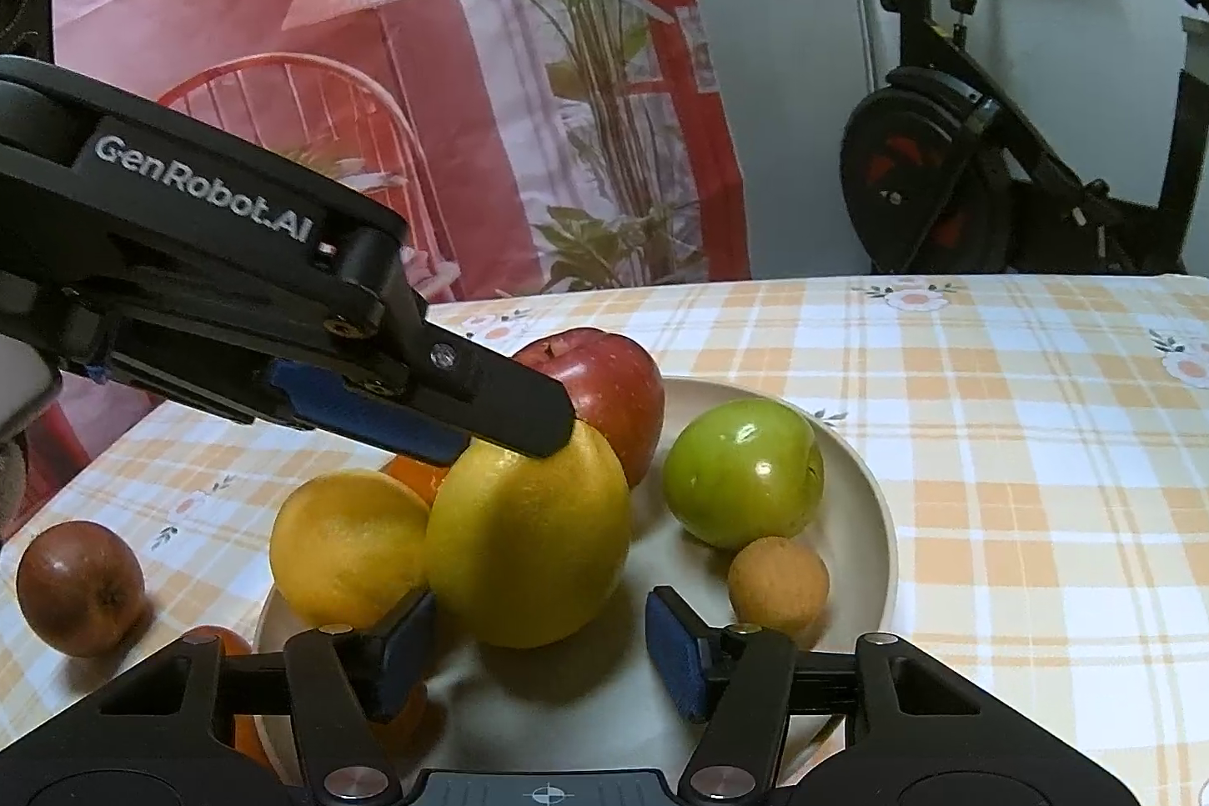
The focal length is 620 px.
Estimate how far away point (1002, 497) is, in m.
0.167
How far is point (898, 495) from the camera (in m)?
0.187
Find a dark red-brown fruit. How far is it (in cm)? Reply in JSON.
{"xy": [79, 588], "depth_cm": 20.8}
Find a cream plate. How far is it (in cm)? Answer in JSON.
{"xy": [874, 504], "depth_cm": 15.2}
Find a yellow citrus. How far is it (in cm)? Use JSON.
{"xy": [348, 548], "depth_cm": 16.9}
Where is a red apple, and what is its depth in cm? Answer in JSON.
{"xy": [612, 380], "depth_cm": 18.9}
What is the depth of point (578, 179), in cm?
79.4
